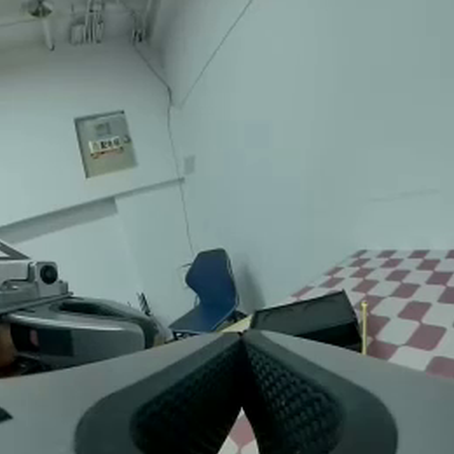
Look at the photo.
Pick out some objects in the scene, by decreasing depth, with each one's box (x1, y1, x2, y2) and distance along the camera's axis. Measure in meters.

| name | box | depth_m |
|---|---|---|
| metal electrical panel | [75, 112, 136, 178] | 2.182 |
| blue chair | [169, 250, 239, 337] | 1.875 |
| black box | [250, 292, 361, 353] | 0.544 |

